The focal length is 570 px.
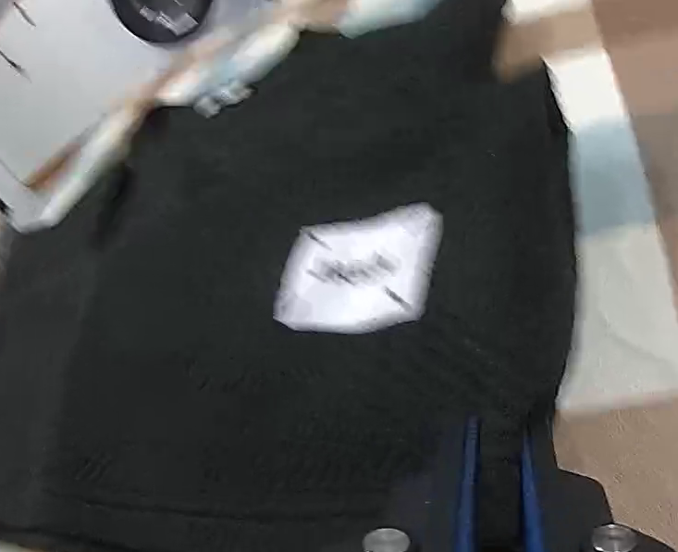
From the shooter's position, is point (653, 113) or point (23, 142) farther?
point (23, 142)

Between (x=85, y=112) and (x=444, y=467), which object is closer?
(x=444, y=467)

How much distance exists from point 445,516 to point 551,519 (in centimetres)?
1.7

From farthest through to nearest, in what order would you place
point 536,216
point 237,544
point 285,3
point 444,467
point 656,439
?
point 285,3, point 536,216, point 237,544, point 656,439, point 444,467

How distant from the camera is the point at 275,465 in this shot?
0.17 m

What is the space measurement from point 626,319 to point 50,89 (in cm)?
333.4

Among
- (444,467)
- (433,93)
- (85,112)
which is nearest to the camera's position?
(444,467)

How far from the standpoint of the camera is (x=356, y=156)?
0.26 metres

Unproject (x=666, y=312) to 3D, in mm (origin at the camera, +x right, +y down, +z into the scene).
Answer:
(97, 11, 148)

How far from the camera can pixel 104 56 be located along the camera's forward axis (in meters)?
2.57

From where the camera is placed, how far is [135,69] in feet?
8.46

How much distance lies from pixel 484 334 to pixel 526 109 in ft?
0.39

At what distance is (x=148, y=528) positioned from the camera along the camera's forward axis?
17.4 cm

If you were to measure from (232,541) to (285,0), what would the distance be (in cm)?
60.5

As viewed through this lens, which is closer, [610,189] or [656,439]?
[656,439]

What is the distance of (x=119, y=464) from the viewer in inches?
7.63

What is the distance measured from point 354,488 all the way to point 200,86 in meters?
0.49

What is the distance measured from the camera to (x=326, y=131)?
292 mm

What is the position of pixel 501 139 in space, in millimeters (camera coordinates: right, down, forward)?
(65, -57, 221)

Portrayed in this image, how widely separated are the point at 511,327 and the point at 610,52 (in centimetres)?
17.9

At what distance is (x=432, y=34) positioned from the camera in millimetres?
305

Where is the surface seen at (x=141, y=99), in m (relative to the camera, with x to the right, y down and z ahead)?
(-0.255, -0.214, 0.654)

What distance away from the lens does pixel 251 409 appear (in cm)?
18.7
